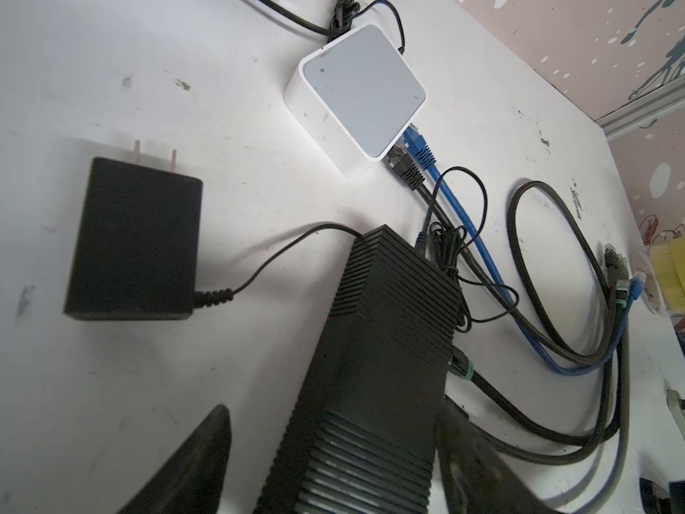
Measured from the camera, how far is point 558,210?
14.89 inches

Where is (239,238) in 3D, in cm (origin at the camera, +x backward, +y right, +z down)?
(-13.7, -5.0, -0.8)

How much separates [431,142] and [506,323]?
0.511 feet

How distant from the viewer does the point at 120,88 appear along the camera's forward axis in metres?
0.123

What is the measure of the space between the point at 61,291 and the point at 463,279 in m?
0.231

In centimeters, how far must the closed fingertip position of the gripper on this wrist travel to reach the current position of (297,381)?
4.6

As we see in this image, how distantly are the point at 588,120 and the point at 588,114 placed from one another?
0.320 ft

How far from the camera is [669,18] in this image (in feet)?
1.547

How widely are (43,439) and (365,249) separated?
0.455 feet

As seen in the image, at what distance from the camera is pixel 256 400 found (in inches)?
4.91

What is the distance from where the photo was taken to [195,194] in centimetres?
10.6

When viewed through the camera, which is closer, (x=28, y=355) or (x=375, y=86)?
(x=28, y=355)

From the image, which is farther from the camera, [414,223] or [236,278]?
[414,223]

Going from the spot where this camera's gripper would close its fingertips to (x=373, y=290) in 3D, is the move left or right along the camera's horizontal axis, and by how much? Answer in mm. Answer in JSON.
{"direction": "right", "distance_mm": 19}

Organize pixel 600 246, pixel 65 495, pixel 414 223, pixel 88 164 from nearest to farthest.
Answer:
1. pixel 65 495
2. pixel 88 164
3. pixel 414 223
4. pixel 600 246

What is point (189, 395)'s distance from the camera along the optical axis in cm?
11.2

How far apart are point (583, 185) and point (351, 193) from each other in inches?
18.16

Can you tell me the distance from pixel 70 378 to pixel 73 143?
8.3cm

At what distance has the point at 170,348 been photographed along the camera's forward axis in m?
0.112

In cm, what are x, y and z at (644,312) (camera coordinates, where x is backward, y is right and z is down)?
(-46.2, 46.0, 8.0)

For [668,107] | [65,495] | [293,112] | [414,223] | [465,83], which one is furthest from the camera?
[668,107]

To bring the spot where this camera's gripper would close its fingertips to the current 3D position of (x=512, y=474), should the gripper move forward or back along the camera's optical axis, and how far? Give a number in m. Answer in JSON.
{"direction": "back", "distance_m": 0.027}

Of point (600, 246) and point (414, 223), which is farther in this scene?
point (600, 246)

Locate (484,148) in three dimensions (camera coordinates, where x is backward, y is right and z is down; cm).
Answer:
(-30.7, 14.8, -10.6)

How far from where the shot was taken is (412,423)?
13.5 cm

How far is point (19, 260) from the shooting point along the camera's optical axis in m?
0.093

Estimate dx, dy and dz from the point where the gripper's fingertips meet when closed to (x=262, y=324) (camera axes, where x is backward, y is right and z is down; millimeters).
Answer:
(-39, -33, -20)
